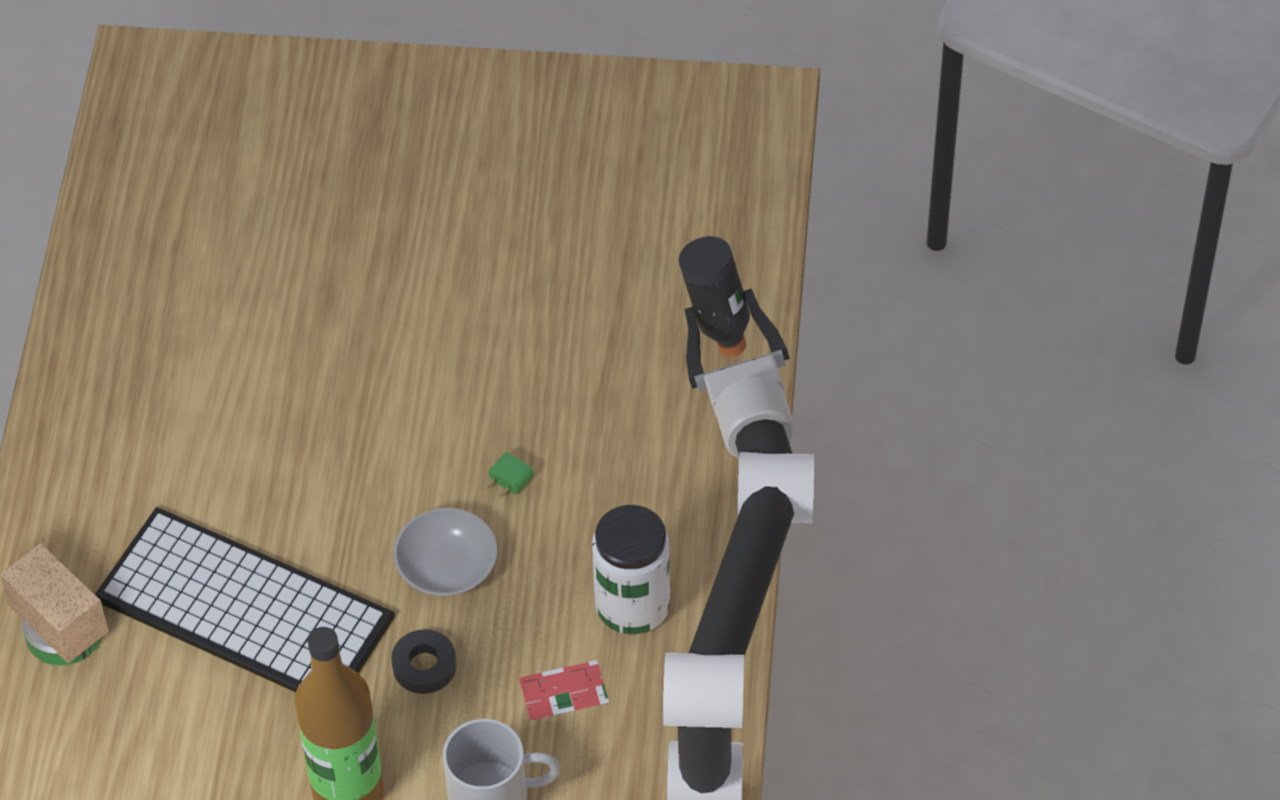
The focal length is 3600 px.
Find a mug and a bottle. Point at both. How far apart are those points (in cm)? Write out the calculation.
Mug: pixel (490, 763), depth ≈ 377.0 cm
Bottle: pixel (716, 292), depth ≈ 370.3 cm
Difference across the image ≈ 54.5 cm
Depth difference = 377.0 - 370.3 = 6.7 cm
Distance = √(difference across the image² + depth difference²) = √(54.5² + 6.7²) = 54.9 cm
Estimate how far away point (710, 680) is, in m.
3.362
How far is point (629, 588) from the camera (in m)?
3.778
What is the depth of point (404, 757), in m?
3.780
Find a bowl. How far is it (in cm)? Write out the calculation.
Position in the image: (445, 551)
Edges: (394, 552), (496, 552)
Apparent size = 496 - 394 = 102 px
Physical size ≈ 11.1 cm
Distance from the camera = focal length · physical size / apparent size = 3600 · 11.1 / 102 = 391.8 cm
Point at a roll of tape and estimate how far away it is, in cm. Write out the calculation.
Position in the image: (427, 676)
Edges: (392, 666), (455, 657)
Apparent size = √((455 - 392)² + (666 - 657)²) = 64 px
Physical size ≈ 6.8 cm
Distance from the camera = focal length · physical size / apparent size = 3600 · 6.8 / 64 = 382.5 cm
